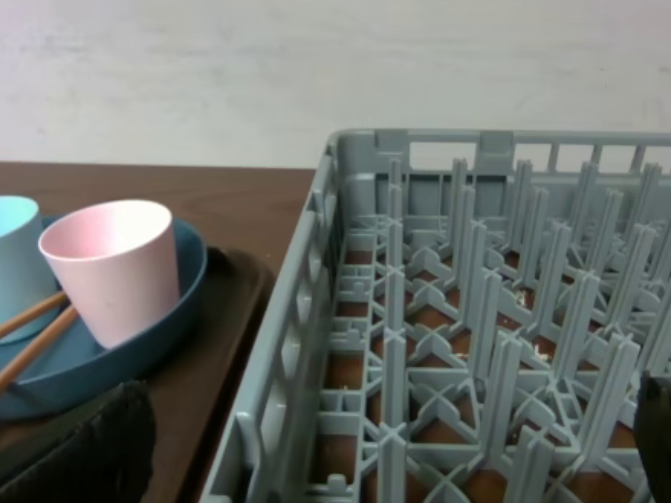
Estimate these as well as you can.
Please find the distance between the cup at pixel <124, 289> and the gripper's fingertips. Give it in centimetres. Just the number. -> 25.4
left or right to line up w/ the wooden chopstick at pixel <60, 324>? -> left
how far in front of the tool tip is the wooden chopstick at pixel <60, 324>, along the approach
Give it in centimetres. Just the number. -> 18.7
